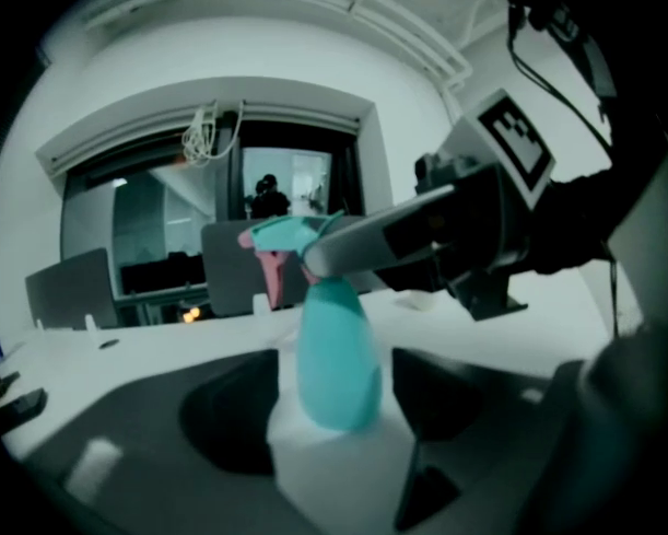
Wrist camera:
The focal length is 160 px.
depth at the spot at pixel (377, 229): 102 millimetres
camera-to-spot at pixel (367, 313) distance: 367 millimetres
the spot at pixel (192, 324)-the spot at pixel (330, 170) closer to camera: the spot at pixel (192, 324)
